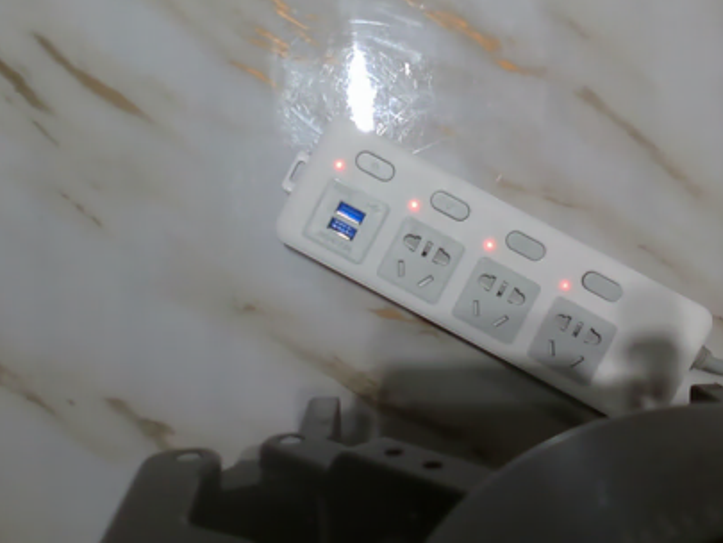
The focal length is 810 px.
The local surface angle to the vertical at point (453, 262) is 89°.
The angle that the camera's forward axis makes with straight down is 4°.
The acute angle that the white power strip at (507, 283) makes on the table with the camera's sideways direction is 28°.
